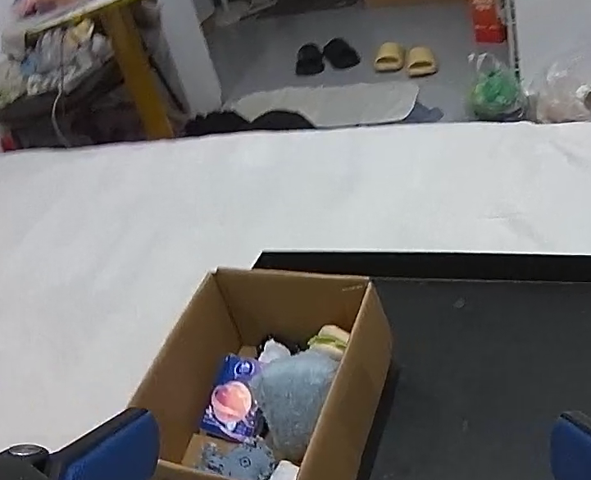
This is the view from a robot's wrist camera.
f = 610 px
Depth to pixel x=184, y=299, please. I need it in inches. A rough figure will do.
Maybe 28 in.
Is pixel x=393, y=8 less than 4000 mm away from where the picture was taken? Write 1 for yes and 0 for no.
1
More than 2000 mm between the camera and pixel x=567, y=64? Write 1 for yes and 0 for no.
0
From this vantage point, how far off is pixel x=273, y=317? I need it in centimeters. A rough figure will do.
56 cm from the camera.
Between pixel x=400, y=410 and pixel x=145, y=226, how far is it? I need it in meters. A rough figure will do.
I'd say 0.51 m.
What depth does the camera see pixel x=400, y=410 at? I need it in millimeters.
About 506 mm.
